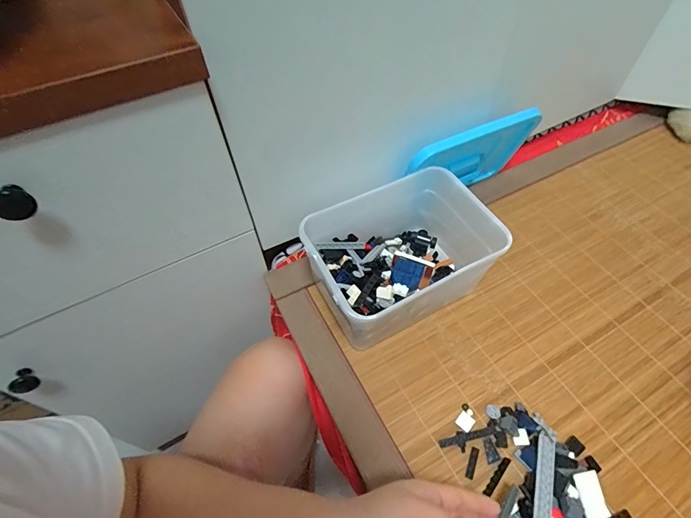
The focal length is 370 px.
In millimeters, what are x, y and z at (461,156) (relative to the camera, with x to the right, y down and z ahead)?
(167, -146, 530)

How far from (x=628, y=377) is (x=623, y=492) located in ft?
0.43

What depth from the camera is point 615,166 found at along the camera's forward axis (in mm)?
668

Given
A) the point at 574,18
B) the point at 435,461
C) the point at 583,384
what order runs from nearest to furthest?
the point at 435,461 < the point at 583,384 < the point at 574,18

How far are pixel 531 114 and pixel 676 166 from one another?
380mm

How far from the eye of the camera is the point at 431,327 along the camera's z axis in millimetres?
488

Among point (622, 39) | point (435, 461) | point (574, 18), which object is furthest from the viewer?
point (622, 39)

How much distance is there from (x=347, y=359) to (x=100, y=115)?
35.8cm

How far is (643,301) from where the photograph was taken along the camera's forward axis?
1.665 feet

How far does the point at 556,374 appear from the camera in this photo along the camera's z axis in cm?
45.1

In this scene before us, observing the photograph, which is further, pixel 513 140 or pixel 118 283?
pixel 513 140

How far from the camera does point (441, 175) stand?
0.50 metres

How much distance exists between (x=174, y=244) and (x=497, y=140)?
0.46m

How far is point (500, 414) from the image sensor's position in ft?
1.38

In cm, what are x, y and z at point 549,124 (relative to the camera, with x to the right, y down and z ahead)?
(37.4, -24.7, 68.1)

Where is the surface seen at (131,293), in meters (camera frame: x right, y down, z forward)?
(-0.255, 0.041, 0.442)

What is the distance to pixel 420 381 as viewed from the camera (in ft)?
1.47

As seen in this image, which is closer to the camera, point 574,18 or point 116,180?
point 116,180

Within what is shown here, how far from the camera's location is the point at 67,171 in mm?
324

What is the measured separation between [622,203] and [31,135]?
2.553ft

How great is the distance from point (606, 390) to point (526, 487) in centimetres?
15.8

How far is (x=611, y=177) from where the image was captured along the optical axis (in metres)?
0.65

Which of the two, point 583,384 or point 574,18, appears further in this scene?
point 574,18
